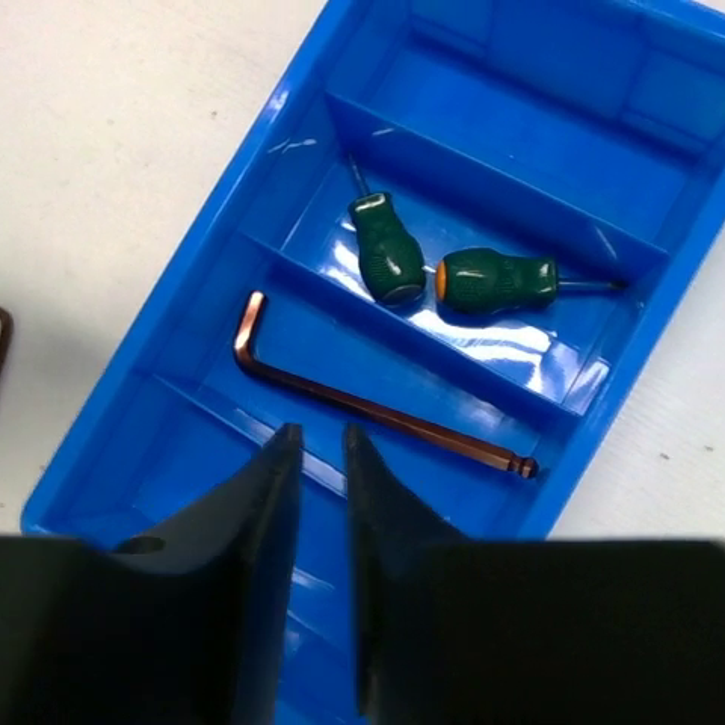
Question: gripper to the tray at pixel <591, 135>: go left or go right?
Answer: right

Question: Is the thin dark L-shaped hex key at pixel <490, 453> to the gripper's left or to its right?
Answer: right

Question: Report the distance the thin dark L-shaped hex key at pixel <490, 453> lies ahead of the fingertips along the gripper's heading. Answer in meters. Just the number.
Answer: 0.063

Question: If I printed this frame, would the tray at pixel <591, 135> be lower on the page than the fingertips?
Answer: no

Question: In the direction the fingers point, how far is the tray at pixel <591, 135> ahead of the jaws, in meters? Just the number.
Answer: 0.226

